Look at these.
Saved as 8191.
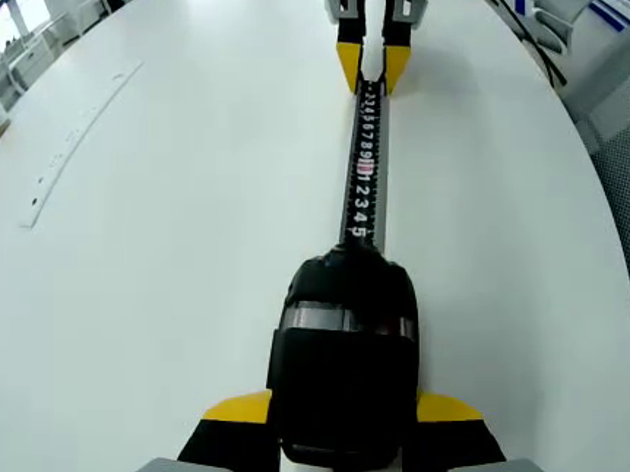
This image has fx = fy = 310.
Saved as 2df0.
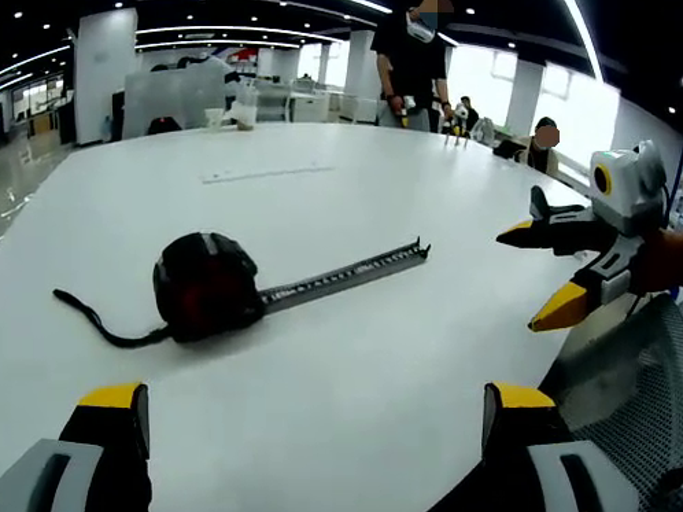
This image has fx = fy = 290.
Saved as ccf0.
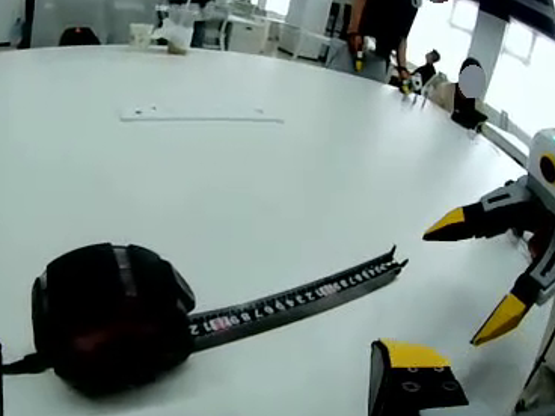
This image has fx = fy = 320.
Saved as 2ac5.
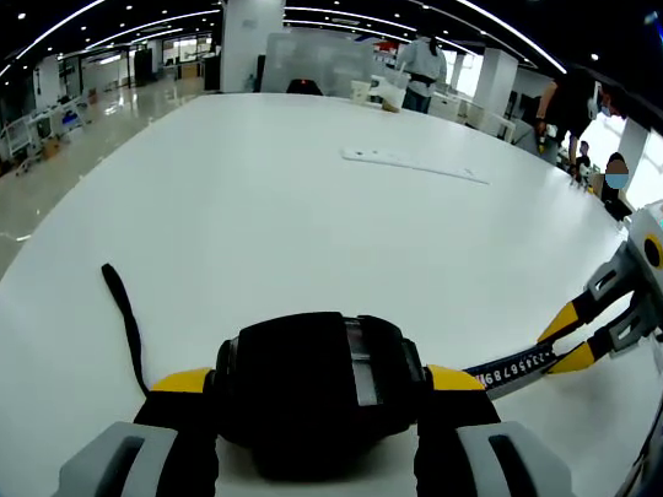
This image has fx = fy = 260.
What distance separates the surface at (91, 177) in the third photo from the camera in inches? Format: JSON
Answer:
{"answer_in": 11.8}
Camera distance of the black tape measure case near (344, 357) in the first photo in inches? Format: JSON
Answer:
{"answer_in": 3.0}
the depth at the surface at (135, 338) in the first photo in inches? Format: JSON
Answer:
{"answer_in": 6.8}
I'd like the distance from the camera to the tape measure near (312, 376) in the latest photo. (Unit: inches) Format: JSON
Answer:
{"answer_in": 2.7}
